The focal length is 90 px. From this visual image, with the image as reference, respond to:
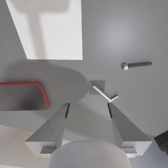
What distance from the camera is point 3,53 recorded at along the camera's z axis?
0.490 feet

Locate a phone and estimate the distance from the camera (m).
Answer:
(12, 97), 0.190 m

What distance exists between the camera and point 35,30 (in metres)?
0.126

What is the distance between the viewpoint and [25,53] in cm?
14.4

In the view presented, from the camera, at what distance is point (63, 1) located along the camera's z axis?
108 mm

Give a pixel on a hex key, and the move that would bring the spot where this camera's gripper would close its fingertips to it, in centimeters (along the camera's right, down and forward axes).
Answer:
[104,94], offset (3.3, -1.1, 2.9)

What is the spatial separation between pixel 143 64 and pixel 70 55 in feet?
0.380

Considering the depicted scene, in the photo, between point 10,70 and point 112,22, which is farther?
point 10,70

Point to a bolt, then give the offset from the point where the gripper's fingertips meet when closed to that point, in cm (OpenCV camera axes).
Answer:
[135, 65], offset (7.4, -6.2, -1.0)

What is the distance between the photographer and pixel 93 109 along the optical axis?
21.3cm

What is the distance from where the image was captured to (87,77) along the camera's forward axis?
166mm

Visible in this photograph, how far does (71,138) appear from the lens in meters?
0.295

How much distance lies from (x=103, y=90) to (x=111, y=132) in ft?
0.542

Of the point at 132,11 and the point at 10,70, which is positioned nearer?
the point at 132,11

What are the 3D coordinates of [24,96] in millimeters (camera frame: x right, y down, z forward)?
(-116, 25, 187)

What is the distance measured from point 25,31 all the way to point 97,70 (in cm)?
11.7

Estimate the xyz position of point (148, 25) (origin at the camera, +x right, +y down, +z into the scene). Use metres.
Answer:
(0.087, -0.078, 0.117)

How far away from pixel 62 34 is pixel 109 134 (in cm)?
28.7

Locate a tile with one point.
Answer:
[48,28]

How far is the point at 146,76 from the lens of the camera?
158 millimetres

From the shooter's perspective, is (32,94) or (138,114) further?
(138,114)
